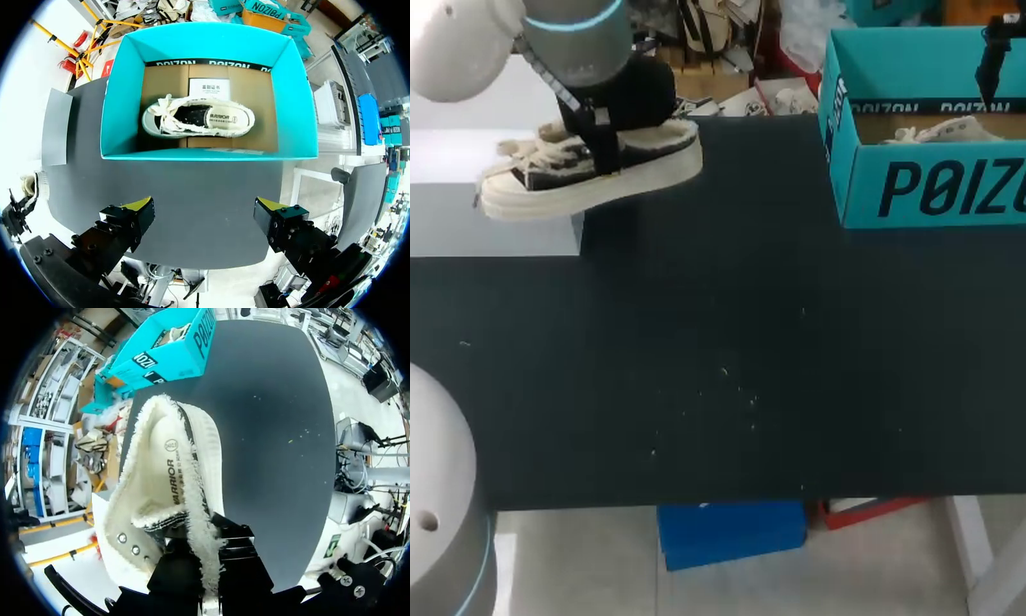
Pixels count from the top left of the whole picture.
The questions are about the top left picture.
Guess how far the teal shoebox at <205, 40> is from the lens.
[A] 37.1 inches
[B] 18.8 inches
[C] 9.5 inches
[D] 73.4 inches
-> C
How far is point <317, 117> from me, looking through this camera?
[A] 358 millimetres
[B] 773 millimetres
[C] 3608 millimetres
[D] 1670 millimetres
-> A
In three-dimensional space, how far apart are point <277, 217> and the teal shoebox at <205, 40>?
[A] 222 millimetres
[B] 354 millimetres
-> B
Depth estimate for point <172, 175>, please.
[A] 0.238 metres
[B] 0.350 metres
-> B
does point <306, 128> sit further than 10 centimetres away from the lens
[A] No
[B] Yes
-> B
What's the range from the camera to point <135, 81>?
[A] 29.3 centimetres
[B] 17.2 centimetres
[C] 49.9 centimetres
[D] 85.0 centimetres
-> A
